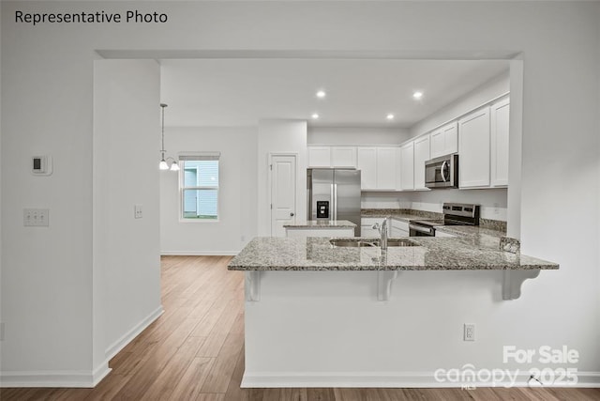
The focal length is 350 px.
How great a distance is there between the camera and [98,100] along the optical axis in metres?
2.33

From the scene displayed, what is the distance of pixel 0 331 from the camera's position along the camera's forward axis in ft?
7.43

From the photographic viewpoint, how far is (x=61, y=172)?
7.46 ft

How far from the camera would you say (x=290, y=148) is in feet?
20.3

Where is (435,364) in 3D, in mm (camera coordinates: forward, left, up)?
(2229, -875, -1059)

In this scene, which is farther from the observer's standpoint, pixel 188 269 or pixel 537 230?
pixel 188 269

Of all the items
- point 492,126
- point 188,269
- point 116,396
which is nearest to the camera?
point 116,396

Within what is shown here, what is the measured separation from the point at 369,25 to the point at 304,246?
155 cm

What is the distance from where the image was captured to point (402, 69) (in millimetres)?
3721

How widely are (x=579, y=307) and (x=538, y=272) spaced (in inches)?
23.6

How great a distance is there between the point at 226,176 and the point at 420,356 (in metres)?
5.61

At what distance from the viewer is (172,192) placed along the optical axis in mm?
7203

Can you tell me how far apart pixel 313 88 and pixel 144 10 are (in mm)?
2480

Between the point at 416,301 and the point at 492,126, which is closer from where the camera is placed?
the point at 416,301

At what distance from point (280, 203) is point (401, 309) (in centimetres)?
418

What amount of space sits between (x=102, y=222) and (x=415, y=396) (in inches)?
92.2

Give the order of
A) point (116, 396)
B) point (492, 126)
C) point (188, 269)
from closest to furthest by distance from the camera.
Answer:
point (116, 396) → point (492, 126) → point (188, 269)

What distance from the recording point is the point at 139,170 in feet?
10.4

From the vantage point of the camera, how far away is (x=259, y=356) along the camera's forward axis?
222 cm

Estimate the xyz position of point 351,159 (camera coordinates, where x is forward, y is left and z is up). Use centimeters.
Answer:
(639, -95, 76)

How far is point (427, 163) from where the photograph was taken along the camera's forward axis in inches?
200

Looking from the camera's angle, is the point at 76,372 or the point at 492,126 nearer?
the point at 76,372

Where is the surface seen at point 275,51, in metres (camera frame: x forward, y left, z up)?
(2.29, 0.17, 0.99)
